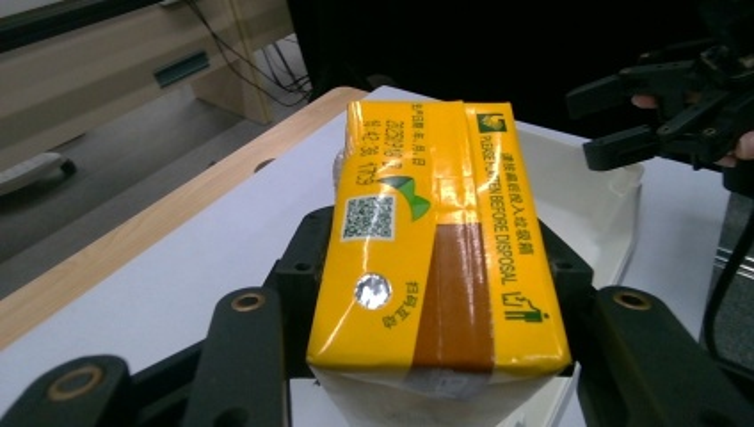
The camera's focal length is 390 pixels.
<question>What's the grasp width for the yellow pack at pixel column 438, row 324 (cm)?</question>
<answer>4.1 centimeters</answer>
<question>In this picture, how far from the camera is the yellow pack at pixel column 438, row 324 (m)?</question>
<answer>0.066 meters</answer>
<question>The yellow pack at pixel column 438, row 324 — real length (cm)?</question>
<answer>6.7 centimeters</answer>
